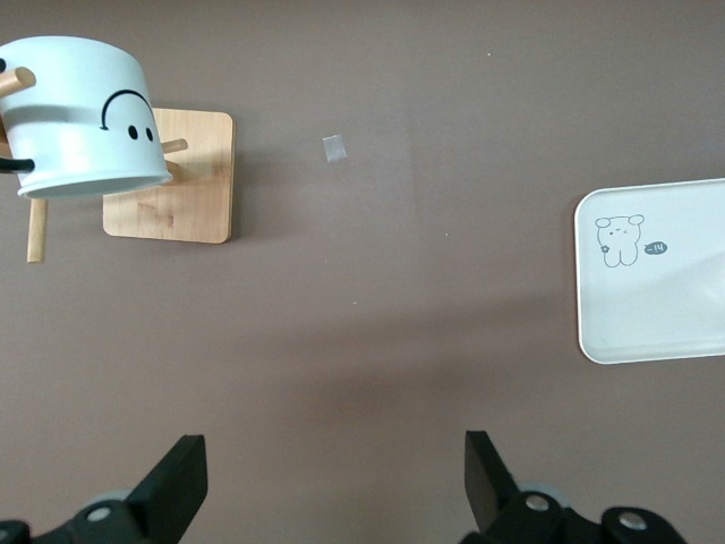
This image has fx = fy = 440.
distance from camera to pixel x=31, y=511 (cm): 60.4
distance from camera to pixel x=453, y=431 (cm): 57.5
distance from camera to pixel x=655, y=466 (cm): 57.3
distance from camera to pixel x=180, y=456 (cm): 13.2
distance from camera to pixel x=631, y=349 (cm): 55.4
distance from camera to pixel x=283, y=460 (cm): 58.7
